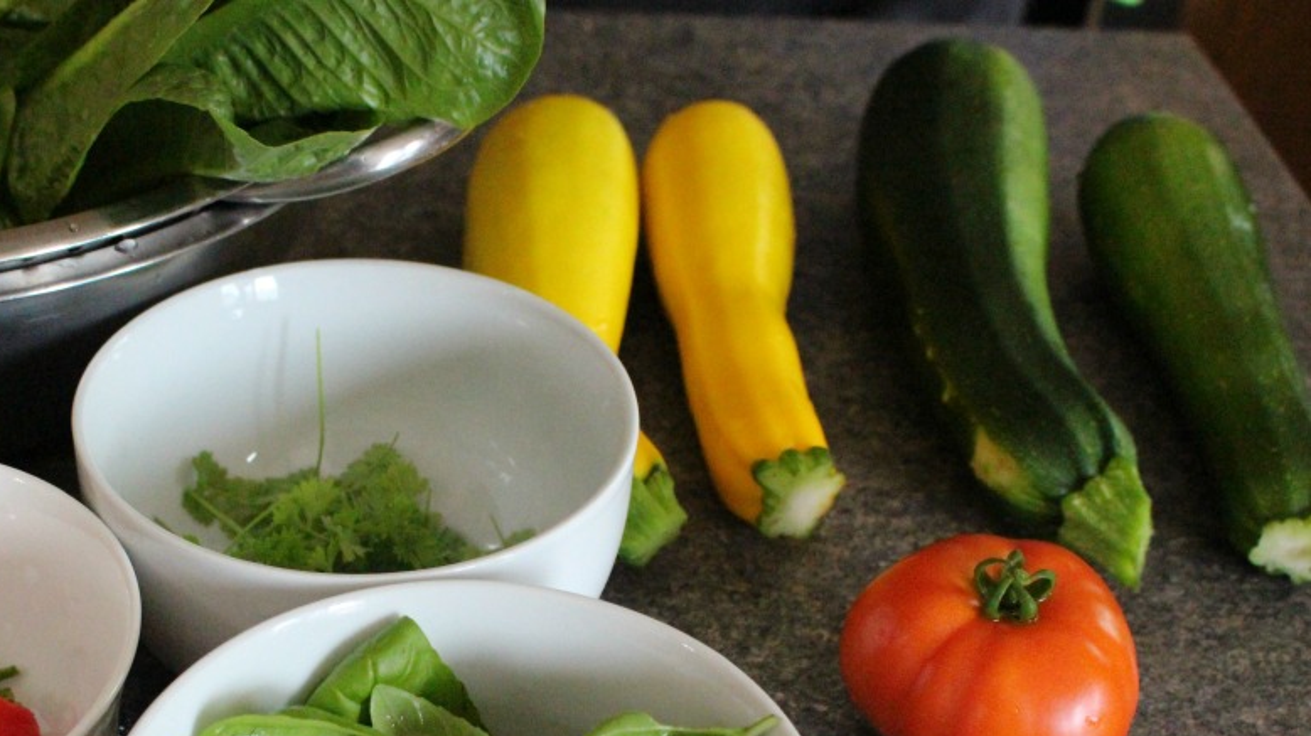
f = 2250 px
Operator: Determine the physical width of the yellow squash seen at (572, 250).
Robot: To grasp the yellow squash seen at (572, 250), the gripper must open about 4.8 centimeters.
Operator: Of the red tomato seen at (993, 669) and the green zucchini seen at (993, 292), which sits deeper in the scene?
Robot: Of the red tomato seen at (993, 669) and the green zucchini seen at (993, 292), the more remote from the camera is the green zucchini.
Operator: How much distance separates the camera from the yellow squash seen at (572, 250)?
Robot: The yellow squash seen at (572, 250) appears at a camera distance of 62.1 centimeters.
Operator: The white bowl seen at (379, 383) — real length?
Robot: The longest measurement of the white bowl seen at (379, 383) is around 14.0 centimeters.
